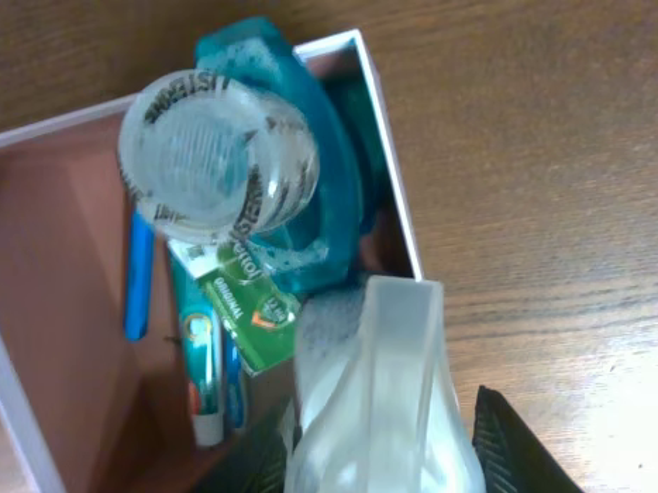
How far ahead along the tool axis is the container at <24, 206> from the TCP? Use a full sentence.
The along-axis distance from the fingertips to the container at <24, 206> works out to 14.7 centimeters.
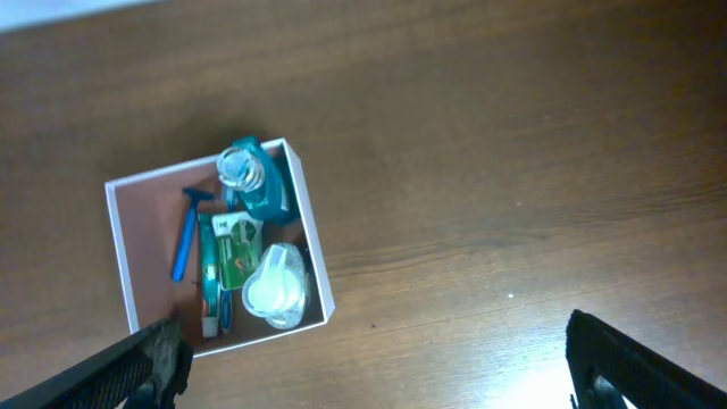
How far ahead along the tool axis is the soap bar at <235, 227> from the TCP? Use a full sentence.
The along-axis distance from the fingertips to the soap bar at <235, 227> works out to 30.3 centimeters.
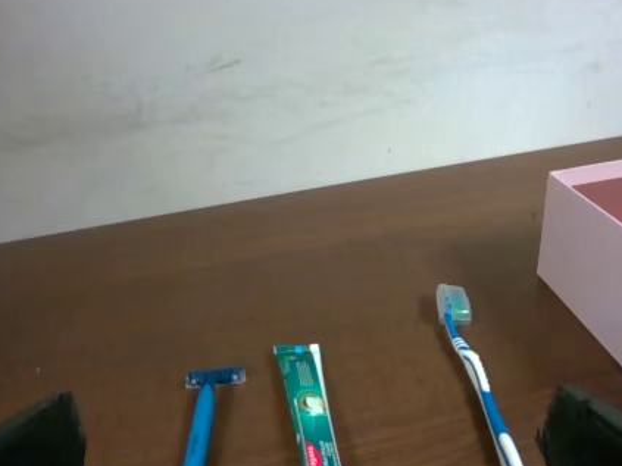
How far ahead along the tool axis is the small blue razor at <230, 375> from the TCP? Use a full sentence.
The along-axis distance from the fingertips to the small blue razor at <230, 375> works out to 19.8 centimeters.
